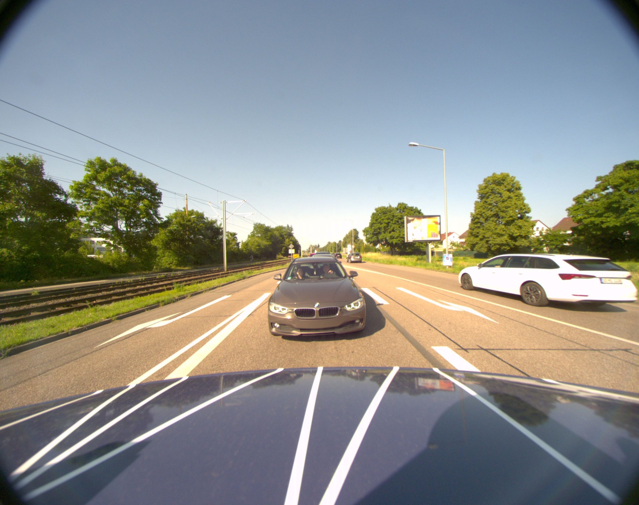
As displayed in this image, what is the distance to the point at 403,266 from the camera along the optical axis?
77.2 feet

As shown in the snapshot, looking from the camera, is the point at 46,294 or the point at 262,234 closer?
the point at 46,294

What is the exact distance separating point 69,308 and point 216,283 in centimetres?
589

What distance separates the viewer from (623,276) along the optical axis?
453cm

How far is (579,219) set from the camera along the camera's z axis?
83.8 feet

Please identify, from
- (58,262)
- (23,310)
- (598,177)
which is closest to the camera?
(23,310)

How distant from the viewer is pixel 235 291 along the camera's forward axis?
10.9m

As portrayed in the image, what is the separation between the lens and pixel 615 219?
2254 centimetres

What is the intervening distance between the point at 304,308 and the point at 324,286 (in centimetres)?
120

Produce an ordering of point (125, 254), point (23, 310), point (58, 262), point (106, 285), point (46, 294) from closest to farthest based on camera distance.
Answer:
point (23, 310) → point (46, 294) → point (106, 285) → point (58, 262) → point (125, 254)

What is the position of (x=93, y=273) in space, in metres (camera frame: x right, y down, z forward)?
(-20.35, 1.63, 20.05)

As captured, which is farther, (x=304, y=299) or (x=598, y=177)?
(x=598, y=177)

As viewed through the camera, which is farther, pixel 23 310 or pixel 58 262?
pixel 58 262

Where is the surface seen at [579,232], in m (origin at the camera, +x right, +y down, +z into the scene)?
(30.96, -2.63, 26.87)

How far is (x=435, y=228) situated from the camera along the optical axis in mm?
24045

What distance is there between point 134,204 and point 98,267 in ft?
22.1

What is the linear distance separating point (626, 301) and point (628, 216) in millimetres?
28517

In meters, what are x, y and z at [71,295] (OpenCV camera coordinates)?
(-12.94, 2.09, 11.66)

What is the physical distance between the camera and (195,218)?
35082mm

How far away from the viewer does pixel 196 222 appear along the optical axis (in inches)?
1266

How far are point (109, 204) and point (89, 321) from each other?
20992 millimetres

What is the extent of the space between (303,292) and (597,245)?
156 ft

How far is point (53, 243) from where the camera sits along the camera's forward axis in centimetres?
1699
